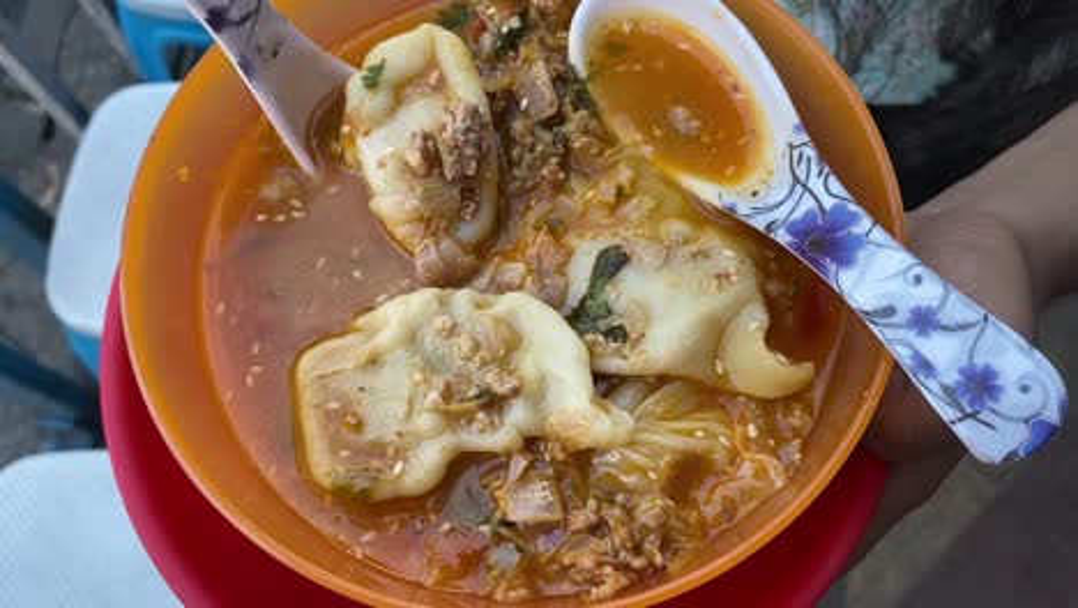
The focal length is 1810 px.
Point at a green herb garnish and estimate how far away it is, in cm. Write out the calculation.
Location: (595, 298)
Opposite edges: (590, 332), (611, 245)
Size in the image = √((611 - 590)² + (332 - 245)²) = 89 px
Physical size ≈ 2.0 cm
Depth = focal length × physical size / size in the image = 1810 × 2.0 / 89 = 40.7 cm
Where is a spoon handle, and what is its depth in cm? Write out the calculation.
Location: (915, 314)
Opposite edges: (786, 185), (1044, 443)
Size in the image = √((1044 - 786)² + (443 - 185)²) = 365 px
Physical size ≈ 7.3 cm
Depth = focal length × physical size / size in the image = 1810 × 7.3 / 365 = 36.2 cm
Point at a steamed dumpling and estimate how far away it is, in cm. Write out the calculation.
Location: (443, 390)
Opposite edges: (300, 415), (588, 367)
Size in the image = √((588 - 300)² + (415 - 367)²) = 292 px
Physical size ≈ 6.2 cm
Depth = focal length × physical size / size in the image = 1810 × 6.2 / 292 = 38.4 cm
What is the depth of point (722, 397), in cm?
39.4
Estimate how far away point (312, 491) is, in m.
0.386
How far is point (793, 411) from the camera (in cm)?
39.2
